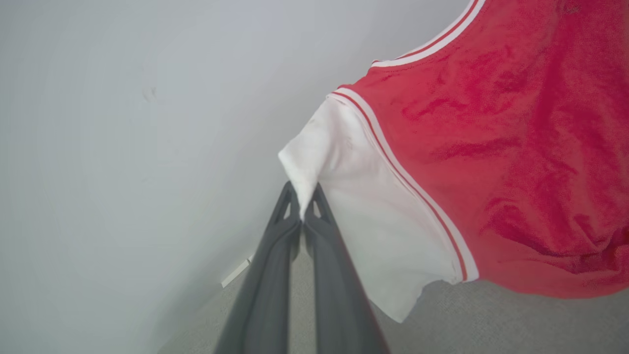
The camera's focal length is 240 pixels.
Query: Camera-to-pale wall located at (123, 122) range? Give it in cm.
Result: 32
Query: What distance separates the surface at (159, 259) from the camera? Give it in cm.
Result: 48
Query: distance from camera to the surface at (214, 101)? Give it in cm.
Result: 36
Query: Estimate the true distance between the pale wall located at (123, 122) and the surface at (214, 101). Give it in cm.
Result: 12
Query: Please identify which of the surface at (281, 42) and the surface at (505, 335) is nearest the camera.
Result: surface at (505, 335)
